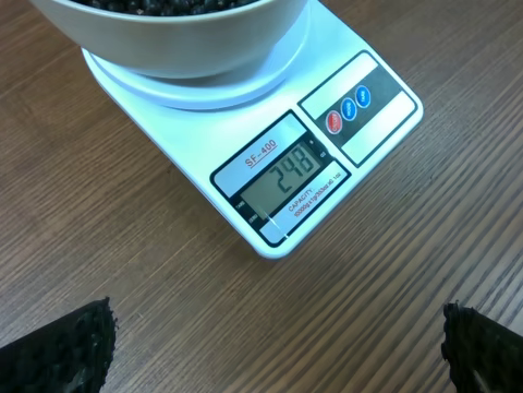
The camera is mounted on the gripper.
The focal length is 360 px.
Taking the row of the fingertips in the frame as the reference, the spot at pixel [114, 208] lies above it.
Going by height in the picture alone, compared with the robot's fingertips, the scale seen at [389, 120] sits higher.
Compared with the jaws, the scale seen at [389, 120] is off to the right.
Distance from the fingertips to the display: 12.4 cm.
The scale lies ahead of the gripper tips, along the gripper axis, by 16.1 cm.
